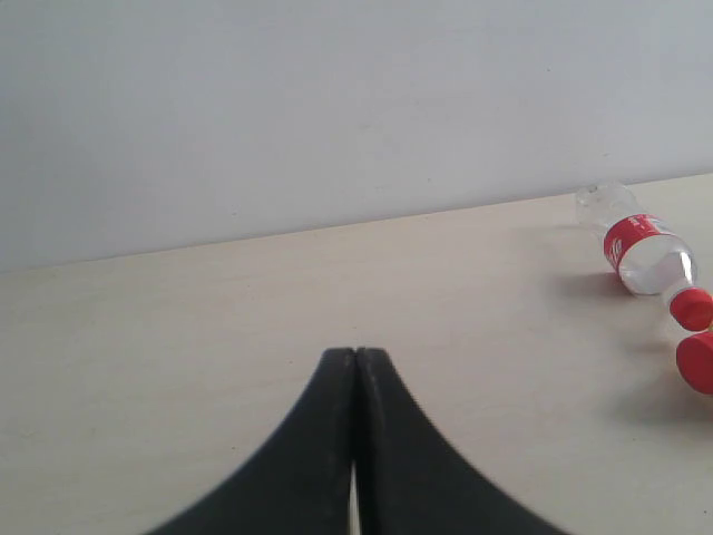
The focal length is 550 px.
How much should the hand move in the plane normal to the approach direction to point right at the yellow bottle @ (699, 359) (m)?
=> right: 0.232, down: 0.134
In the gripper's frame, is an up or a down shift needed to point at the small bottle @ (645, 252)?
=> down
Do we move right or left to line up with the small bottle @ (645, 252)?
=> right
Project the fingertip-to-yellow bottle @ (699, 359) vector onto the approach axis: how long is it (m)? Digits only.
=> 0.224
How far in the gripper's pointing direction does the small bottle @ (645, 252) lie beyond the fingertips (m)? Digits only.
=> 0.349
